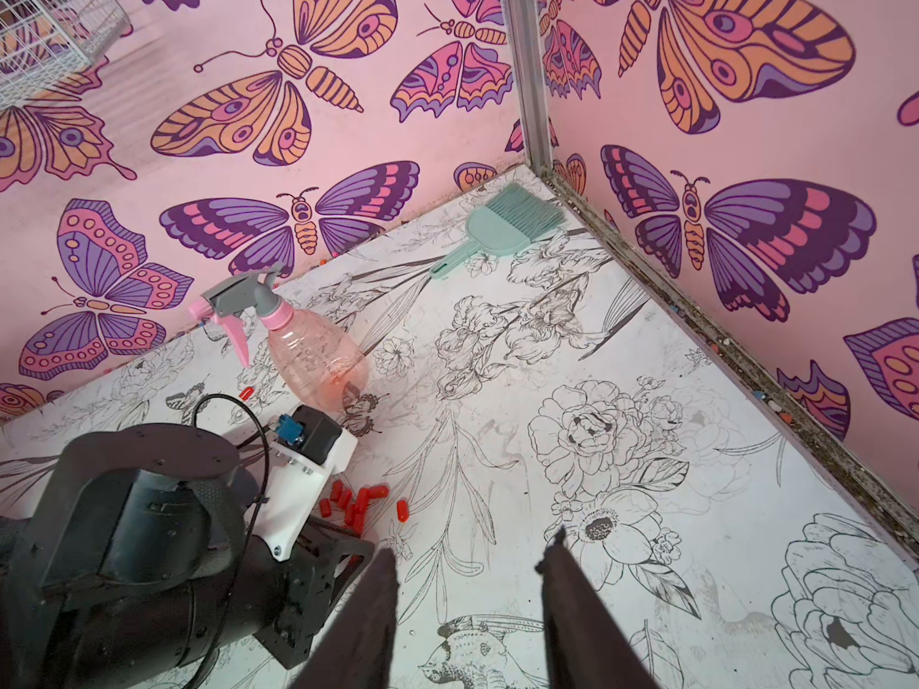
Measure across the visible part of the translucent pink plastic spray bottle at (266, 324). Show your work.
Actual span ≈ 17.0 cm
Edge pixels: (220, 283), (350, 398)
Span in the image = √((350 - 220)² + (398 - 283)²) = 174 px
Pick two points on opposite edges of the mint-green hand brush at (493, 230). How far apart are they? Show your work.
Actual span ≈ 18.6 cm
Edge pixels: (430, 272), (541, 200)
Span in the image = √((541 - 430)² + (272 - 200)²) = 132 px
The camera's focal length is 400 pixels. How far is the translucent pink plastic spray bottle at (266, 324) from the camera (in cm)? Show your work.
Depth = focal length · actual span / span in the image = 400 · 17.0 / 174 = 39.1 cm
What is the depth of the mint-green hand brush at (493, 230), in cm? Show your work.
Depth = focal length · actual span / span in the image = 400 · 18.6 / 132 = 56.4 cm
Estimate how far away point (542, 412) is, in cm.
39.7
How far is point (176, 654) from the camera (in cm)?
21.1
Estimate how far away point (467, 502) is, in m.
0.368
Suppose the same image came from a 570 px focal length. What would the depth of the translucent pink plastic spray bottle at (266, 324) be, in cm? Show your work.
Depth = focal length · actual span / span in the image = 570 · 17.0 / 174 = 55.7 cm
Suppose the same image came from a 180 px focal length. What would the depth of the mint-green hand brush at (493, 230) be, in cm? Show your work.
Depth = focal length · actual span / span in the image = 180 · 18.6 / 132 = 25.4 cm
